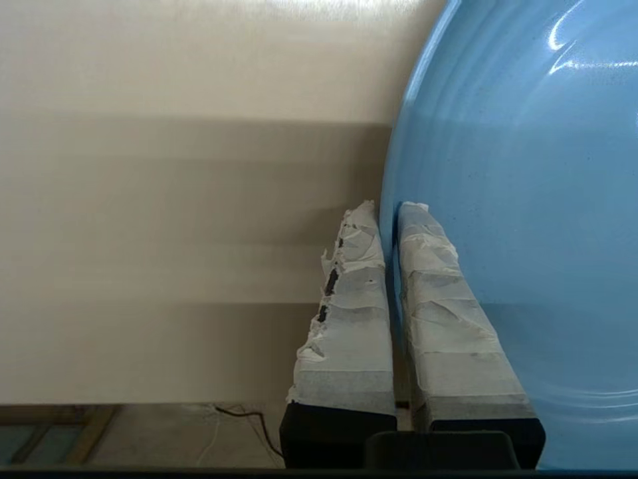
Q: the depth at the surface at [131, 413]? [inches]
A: It's roughly 50.4 in from the lens.
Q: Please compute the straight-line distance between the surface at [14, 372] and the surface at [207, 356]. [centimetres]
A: About 6.9 cm apart.
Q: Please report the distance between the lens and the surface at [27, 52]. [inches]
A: Maybe 5.0 in.
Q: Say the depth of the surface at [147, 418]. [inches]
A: Maybe 50.5 in.
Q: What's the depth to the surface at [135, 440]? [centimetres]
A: Roughly 131.2 cm from the viewpoint.
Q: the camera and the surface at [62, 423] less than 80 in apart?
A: Yes
